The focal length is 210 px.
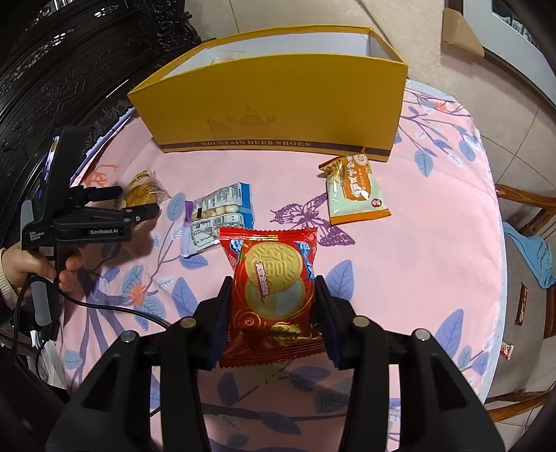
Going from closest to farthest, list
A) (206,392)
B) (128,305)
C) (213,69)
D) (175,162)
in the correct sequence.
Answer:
(206,392) → (213,69) → (128,305) → (175,162)

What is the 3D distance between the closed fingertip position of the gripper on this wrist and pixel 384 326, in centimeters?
9.2

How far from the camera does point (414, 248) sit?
161 mm

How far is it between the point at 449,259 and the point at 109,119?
61.1 cm

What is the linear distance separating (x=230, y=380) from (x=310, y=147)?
9.49 inches

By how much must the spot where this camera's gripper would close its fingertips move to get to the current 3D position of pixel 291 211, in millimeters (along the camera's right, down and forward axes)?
(13, -52, 73)

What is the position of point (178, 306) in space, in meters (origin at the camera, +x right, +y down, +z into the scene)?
(-0.089, 0.072, 0.171)

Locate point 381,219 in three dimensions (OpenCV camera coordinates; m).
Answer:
(0.098, -0.007, 0.181)

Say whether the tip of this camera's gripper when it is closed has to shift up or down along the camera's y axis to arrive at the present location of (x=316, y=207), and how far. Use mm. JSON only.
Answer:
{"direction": "up", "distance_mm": 56}

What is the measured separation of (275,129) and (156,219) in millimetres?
172

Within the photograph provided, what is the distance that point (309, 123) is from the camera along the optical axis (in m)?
0.197

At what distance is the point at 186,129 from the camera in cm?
24.0

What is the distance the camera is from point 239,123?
216mm

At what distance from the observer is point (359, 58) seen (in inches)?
4.70

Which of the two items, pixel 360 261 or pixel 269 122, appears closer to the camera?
pixel 360 261

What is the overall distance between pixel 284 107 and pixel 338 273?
0.530 ft

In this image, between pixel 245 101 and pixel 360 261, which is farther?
pixel 245 101

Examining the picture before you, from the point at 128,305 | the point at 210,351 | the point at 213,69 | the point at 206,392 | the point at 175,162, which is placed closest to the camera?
the point at 210,351

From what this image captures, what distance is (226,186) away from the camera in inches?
9.09

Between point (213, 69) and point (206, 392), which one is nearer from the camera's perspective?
point (206, 392)

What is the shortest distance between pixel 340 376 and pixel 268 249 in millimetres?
110

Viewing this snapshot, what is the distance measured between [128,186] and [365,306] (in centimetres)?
30.2

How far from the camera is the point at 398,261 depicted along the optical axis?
15.9 cm

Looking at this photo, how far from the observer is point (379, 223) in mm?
180

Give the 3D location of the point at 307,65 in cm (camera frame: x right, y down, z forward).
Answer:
(2.6, -13.5, 13.9)

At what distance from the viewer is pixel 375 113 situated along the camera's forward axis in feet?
0.533

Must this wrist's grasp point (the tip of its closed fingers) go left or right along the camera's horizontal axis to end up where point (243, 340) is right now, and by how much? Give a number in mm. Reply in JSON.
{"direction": "left", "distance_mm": 18}
